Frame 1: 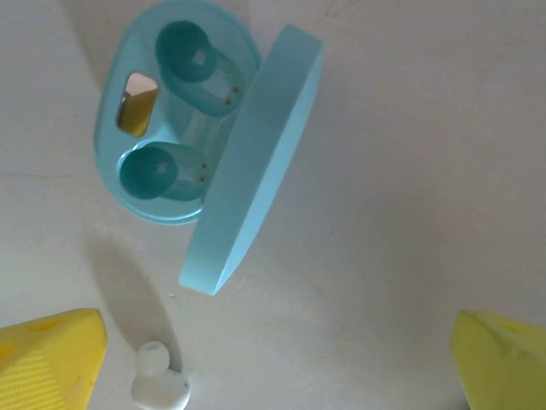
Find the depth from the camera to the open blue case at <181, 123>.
3.3 inches
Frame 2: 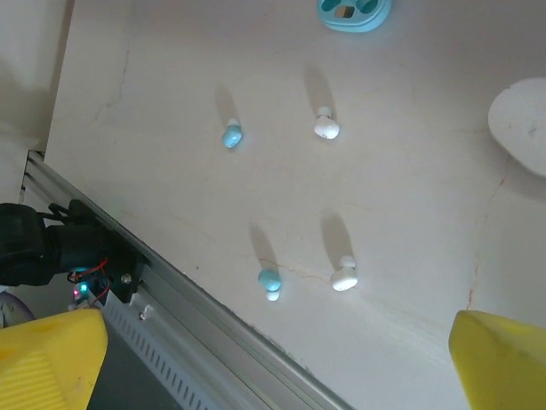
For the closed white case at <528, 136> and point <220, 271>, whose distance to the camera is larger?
point <220, 271>
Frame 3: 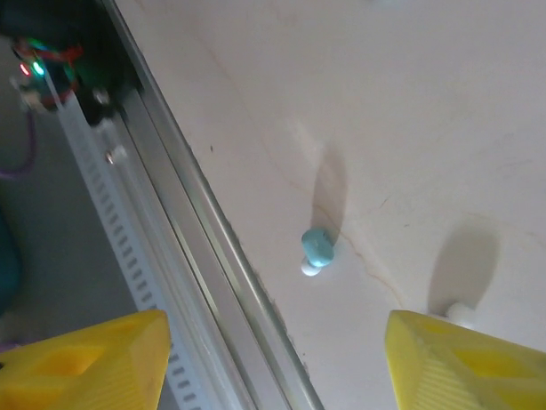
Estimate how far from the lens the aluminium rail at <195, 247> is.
10.0 inches
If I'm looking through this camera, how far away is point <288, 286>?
8.5 inches
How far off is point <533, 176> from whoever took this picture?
5.6 inches
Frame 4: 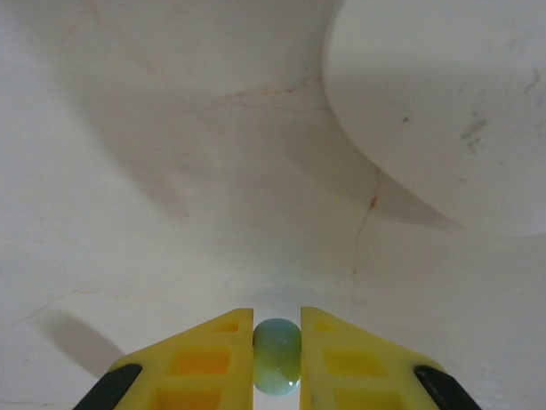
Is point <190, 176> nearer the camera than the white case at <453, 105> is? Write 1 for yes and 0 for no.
0
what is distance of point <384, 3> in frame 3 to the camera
6.6 inches
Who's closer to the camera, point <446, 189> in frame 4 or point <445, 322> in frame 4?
point <446, 189> in frame 4
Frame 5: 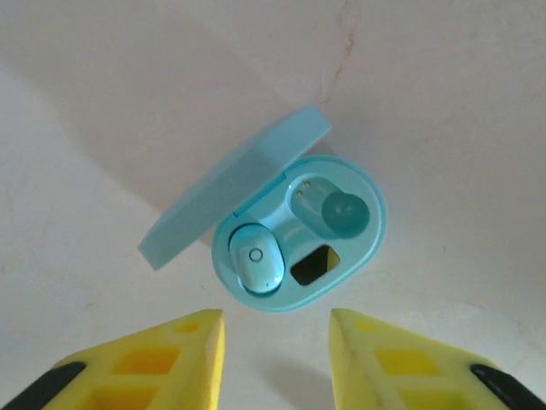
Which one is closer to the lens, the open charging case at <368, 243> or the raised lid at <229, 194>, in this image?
the raised lid
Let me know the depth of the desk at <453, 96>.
4.3 inches
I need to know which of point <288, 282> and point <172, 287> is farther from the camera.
point <172, 287>
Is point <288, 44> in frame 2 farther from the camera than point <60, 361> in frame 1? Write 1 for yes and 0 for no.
1
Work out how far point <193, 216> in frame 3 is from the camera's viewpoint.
10.0 inches
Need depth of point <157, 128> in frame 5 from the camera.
5.0 inches
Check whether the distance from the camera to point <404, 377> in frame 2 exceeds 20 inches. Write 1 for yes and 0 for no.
0
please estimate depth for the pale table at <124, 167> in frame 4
3.7 inches
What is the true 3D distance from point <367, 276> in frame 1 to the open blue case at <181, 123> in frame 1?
3.1 inches
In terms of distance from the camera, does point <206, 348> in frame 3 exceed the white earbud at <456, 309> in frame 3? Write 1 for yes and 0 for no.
1
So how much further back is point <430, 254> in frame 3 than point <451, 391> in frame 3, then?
4.2 inches
